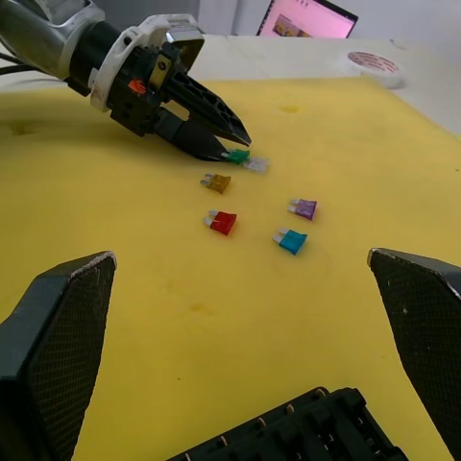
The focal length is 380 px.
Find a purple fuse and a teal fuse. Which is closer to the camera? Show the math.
Purple fuse: pixel (303, 208), depth ≈ 27.5 cm
Teal fuse: pixel (291, 240), depth ≈ 24.6 cm
Comparison: 24.6 < 27.5
Closer to the camera: teal fuse
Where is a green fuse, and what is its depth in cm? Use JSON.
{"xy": [235, 156], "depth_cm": 31.1}
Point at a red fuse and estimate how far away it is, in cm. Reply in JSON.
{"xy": [221, 221], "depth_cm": 25.0}
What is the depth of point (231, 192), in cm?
27.9
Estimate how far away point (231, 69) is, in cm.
50.4
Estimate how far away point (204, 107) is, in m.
0.286
